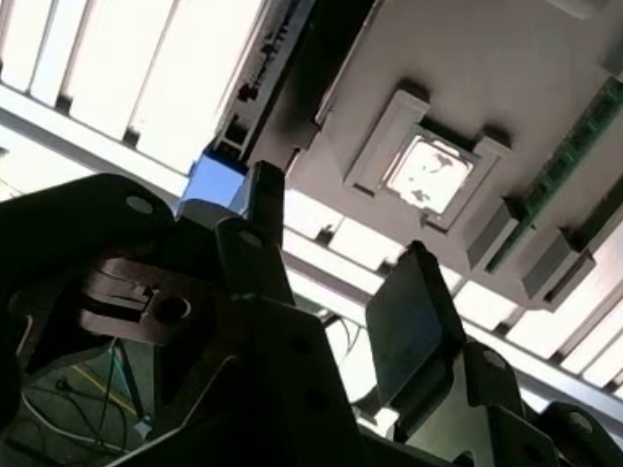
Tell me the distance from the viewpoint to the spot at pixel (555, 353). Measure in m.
I'd estimate 0.39 meters.
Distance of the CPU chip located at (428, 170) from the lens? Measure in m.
0.32 meters, roughly.
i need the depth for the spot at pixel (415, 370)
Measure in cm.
13 centimeters from the camera.
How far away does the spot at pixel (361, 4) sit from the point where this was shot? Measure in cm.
The depth is 16 centimeters.
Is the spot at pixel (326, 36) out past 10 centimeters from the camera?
Yes
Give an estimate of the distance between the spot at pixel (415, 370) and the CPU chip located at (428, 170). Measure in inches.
roughly 8 inches
